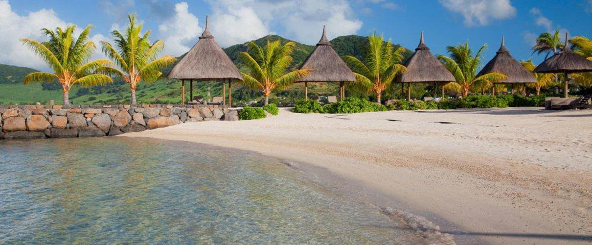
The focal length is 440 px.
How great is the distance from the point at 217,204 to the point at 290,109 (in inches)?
687

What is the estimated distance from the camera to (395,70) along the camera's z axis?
2562cm

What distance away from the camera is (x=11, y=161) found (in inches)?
421

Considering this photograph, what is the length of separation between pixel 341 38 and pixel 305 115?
169ft

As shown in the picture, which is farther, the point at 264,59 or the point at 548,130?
the point at 264,59

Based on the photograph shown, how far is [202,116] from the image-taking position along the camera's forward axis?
771 inches

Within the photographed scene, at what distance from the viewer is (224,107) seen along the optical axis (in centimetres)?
2022

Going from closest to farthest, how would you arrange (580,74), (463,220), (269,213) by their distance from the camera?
(463,220) → (269,213) → (580,74)

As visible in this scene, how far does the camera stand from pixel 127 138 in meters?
16.2

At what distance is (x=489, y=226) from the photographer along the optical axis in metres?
4.49

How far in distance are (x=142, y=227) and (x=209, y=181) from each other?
8.44 ft

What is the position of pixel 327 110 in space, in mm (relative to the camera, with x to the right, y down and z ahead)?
(1596, -631, 22156)

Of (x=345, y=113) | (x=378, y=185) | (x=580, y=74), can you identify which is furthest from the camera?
(x=580, y=74)

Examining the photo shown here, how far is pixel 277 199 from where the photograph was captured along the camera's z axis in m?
6.31

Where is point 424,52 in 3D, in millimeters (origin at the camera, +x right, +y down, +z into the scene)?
(8448, -4586, 28812)

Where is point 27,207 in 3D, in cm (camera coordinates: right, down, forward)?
(-381, 121, 623)

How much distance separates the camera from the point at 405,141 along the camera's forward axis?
435 inches

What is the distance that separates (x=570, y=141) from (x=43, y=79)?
23618 millimetres

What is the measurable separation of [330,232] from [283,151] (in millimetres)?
6174

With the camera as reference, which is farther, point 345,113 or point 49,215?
point 345,113

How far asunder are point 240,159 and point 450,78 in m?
20.6

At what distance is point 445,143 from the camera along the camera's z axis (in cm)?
1028

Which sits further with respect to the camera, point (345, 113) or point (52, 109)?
point (345, 113)
